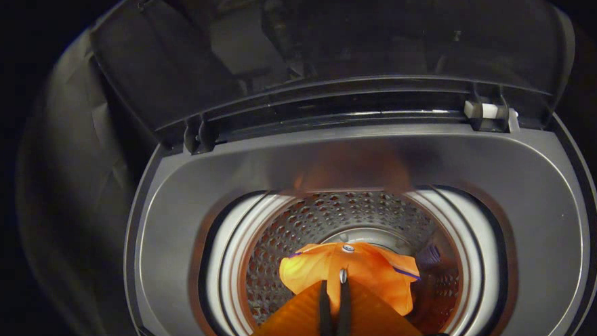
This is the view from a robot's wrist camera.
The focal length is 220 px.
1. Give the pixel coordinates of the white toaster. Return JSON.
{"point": null}
2. What distance separates the point at (196, 137) from the grey top-loading washing machine at (179, 215)? Report lengths in inches. Return JSON.
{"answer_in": 2.8}
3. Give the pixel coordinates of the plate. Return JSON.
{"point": null}
